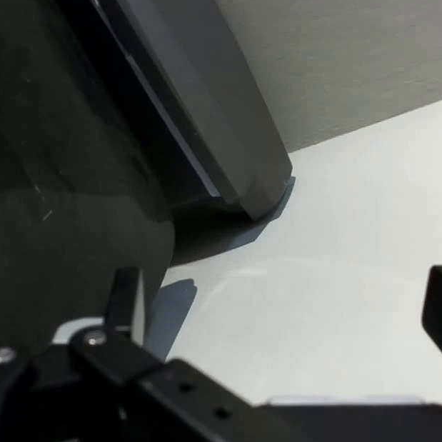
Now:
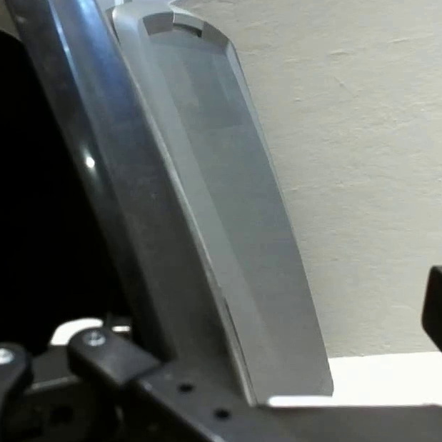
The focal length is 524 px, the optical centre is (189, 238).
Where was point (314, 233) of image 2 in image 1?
[255, 39]
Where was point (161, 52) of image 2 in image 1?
out of view
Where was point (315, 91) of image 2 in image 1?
out of view
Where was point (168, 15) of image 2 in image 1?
out of view
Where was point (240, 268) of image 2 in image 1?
[187, 60]
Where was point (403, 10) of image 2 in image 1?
out of view
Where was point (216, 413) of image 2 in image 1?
on the gripper
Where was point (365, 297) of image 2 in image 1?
[309, 89]
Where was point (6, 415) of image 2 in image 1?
on the gripper
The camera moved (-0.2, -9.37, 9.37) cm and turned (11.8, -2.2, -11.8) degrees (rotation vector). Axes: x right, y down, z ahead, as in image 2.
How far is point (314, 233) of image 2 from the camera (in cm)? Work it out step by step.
In image 1: (255, 39)
Lens distortion: small
Corrected for the turn = (255, 39) rotated by (-11.8, 2.2, 11.8) degrees = (298, 172)
Shift in y = 172 - 233 = -61 px
Pixels from centre = 172 - 238 = -66 px
Depth = (focal length * move down - pixels from centre * move ahead) / shift = (524 * (-9.37) - (-66) * 9.37) / (-61) = (-4909.88 - (-618.42)) / (-61) = -4291.46 / (-61) = 70.4 cm
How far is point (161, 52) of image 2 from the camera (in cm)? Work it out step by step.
In image 1: out of view, so can't triangulate
Depth ~ 46.7 cm
